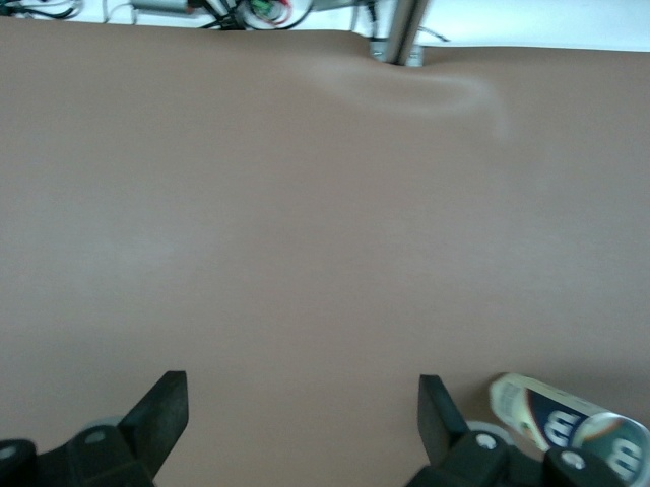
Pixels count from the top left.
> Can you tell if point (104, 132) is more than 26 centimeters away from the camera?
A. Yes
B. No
A
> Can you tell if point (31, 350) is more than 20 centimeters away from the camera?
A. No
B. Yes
B
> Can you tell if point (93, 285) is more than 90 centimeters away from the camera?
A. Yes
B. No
B
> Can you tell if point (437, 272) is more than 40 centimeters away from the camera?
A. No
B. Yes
B
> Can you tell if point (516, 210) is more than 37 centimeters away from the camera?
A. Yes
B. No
A
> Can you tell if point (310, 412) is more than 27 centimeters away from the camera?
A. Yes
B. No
A
